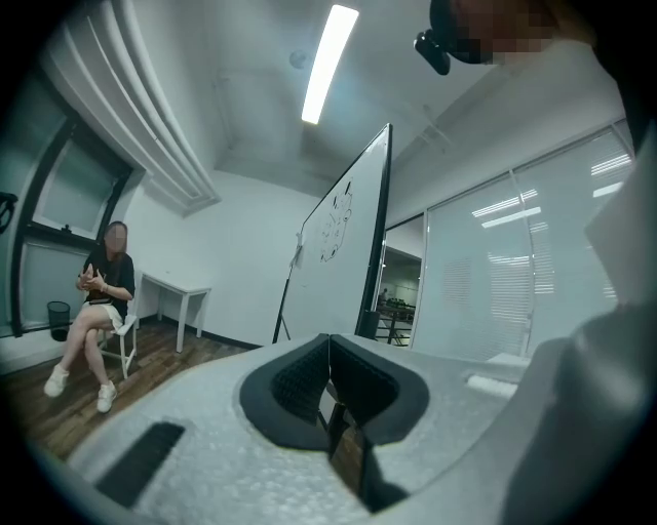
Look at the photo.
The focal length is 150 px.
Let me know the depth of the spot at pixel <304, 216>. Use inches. 92.5 in
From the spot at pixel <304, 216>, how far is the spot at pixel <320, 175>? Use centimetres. 93.2 cm
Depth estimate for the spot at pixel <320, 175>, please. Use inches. 103.0 in
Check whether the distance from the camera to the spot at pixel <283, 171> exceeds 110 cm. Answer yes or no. yes
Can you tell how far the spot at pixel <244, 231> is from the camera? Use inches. 82.5 in
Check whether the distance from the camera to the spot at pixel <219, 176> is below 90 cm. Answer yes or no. no
